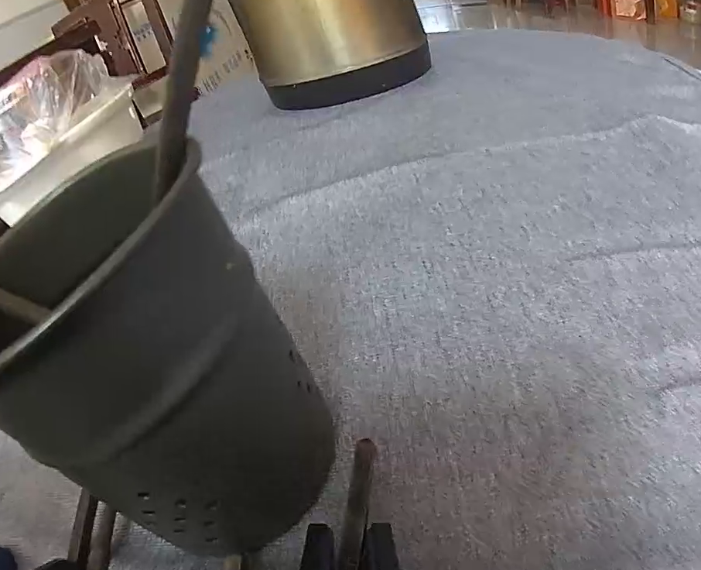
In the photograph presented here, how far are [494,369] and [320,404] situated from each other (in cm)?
5.8

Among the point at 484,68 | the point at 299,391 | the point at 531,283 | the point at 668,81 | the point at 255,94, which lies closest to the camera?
the point at 299,391

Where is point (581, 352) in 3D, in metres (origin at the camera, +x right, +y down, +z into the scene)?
(0.077, 0.019, 0.145)

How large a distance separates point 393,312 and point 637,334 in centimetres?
9.1

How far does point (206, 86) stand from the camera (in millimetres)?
1816

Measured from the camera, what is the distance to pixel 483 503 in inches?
4.62

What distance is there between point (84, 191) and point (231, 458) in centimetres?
8.2

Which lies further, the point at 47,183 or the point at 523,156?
the point at 47,183

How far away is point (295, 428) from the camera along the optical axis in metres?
0.120

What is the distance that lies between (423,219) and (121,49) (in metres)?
1.477

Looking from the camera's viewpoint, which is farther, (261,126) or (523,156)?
(261,126)

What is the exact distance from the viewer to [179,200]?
0.269 feet

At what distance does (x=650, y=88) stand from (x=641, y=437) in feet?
0.998

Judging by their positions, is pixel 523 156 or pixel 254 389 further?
pixel 523 156

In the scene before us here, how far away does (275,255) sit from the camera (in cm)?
23.2

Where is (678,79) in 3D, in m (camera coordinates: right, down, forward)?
(0.265, -0.194, 0.303)

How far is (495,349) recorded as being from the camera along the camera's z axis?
0.511 feet

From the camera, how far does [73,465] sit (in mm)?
82

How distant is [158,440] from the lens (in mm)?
87

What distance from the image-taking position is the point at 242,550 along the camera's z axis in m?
0.120

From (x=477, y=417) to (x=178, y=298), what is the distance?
97 millimetres

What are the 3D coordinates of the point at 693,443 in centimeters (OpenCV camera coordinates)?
(10.4, 3.9, 11.0)

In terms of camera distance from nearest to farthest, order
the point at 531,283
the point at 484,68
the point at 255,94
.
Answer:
the point at 531,283 → the point at 484,68 → the point at 255,94
